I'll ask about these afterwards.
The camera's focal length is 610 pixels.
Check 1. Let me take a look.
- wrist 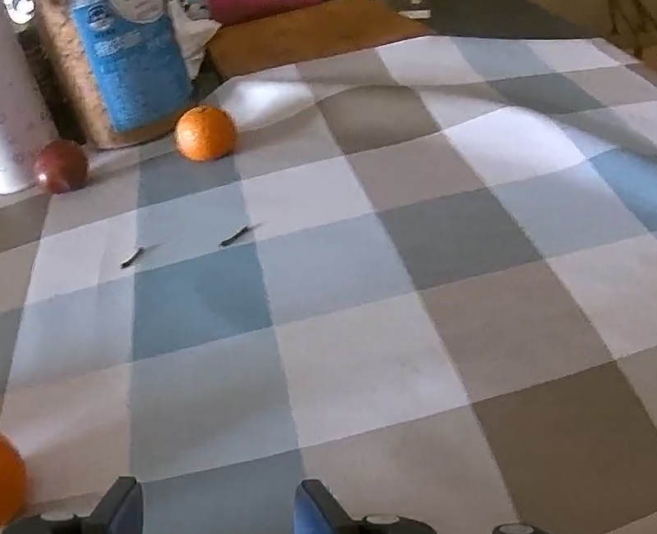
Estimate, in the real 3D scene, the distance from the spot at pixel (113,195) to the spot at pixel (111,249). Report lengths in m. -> They're about 0.064 metres apart.
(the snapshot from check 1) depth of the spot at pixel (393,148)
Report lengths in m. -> The camera is 0.369 metres from the spot at pixel (393,148).
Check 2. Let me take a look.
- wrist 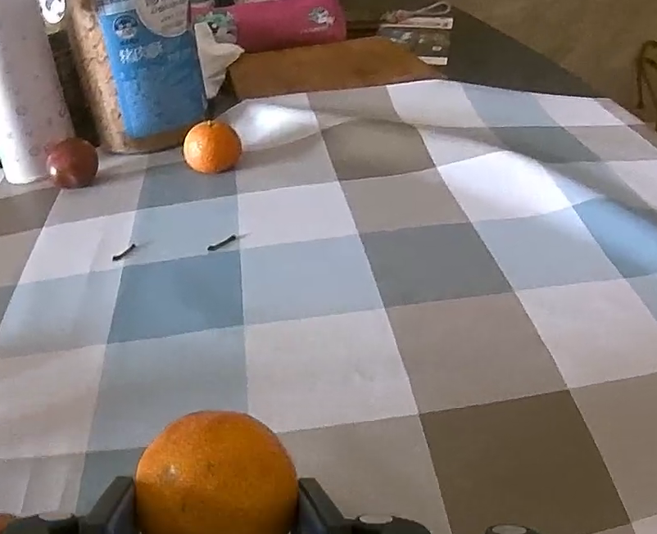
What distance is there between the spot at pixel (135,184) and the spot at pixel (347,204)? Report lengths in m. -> Roughly 0.153 metres in a straight line.
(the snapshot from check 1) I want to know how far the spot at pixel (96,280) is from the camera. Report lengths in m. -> About 0.309 metres from the camera.
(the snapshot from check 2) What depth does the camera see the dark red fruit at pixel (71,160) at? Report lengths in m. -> I'd estimate 0.397 metres.
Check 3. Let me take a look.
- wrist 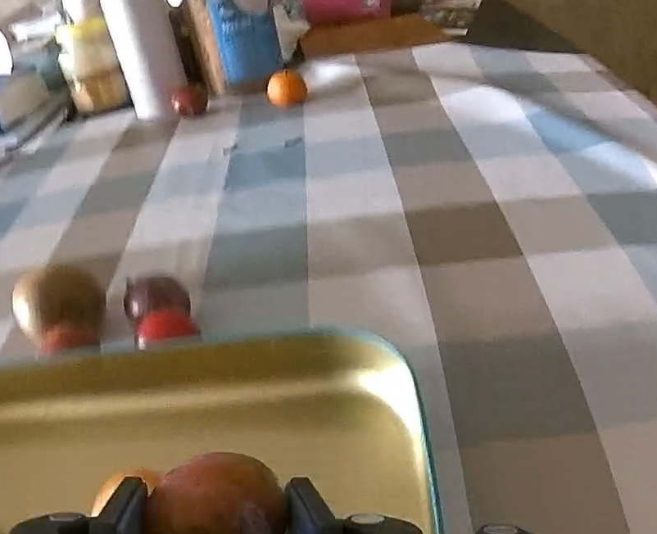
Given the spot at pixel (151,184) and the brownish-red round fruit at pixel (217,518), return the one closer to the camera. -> The brownish-red round fruit at pixel (217,518) is closest.
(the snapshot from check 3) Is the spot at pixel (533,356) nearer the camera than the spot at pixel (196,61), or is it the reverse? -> The spot at pixel (533,356), I think.
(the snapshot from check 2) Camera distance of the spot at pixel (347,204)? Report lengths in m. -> About 0.362 metres from the camera.
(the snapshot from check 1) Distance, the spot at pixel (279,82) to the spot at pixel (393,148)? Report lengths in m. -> Estimated: 0.114 metres.
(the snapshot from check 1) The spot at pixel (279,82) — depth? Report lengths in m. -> Its depth is about 0.431 metres.
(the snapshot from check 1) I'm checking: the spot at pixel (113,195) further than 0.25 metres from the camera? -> yes
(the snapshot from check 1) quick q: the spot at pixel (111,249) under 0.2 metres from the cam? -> no
